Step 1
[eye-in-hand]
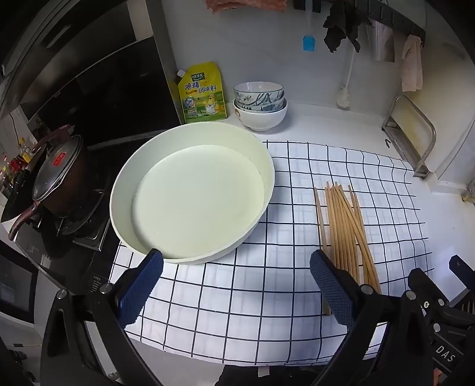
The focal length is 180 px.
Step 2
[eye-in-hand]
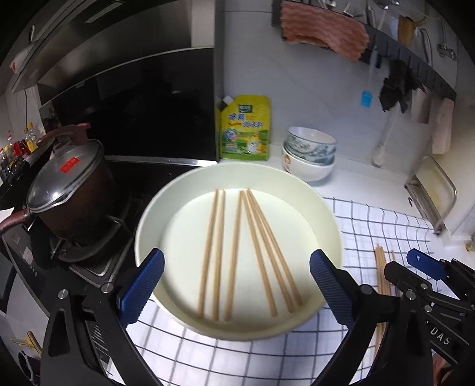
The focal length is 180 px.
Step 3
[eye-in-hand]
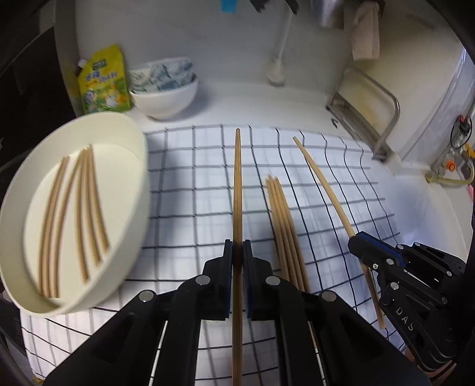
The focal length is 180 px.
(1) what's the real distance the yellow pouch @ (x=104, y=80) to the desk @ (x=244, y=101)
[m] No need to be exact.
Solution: 0.34
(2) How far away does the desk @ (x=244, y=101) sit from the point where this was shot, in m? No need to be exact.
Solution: 0.39
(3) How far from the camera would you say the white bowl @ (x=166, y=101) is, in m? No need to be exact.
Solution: 0.26
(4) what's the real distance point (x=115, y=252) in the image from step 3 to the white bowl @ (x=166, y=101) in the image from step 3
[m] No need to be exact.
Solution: 0.26
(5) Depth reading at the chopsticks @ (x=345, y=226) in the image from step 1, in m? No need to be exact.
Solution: 0.28
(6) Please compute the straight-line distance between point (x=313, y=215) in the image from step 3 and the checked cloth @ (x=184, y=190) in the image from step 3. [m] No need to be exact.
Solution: 0.18
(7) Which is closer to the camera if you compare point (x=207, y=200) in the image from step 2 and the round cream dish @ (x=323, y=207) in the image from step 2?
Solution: round cream dish @ (x=323, y=207) in the image from step 2
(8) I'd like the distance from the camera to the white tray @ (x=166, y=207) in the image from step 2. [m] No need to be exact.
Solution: 0.29
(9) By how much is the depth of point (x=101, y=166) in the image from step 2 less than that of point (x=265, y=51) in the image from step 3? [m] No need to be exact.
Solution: 0.07
